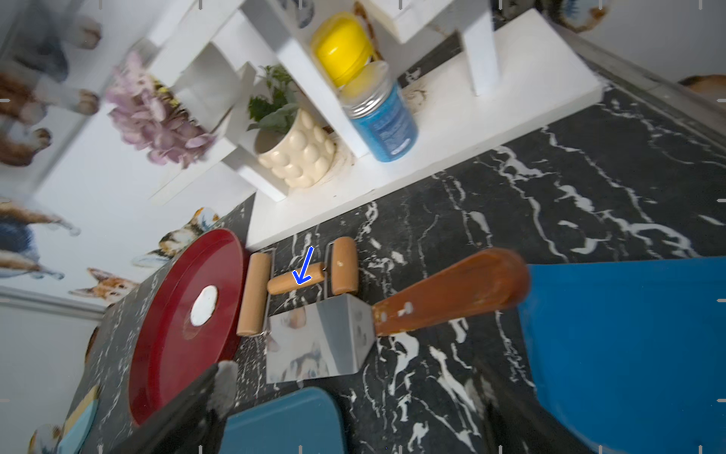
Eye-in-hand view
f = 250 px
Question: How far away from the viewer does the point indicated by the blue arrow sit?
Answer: 311mm

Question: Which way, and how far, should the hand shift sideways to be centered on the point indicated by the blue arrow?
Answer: Left: 67mm

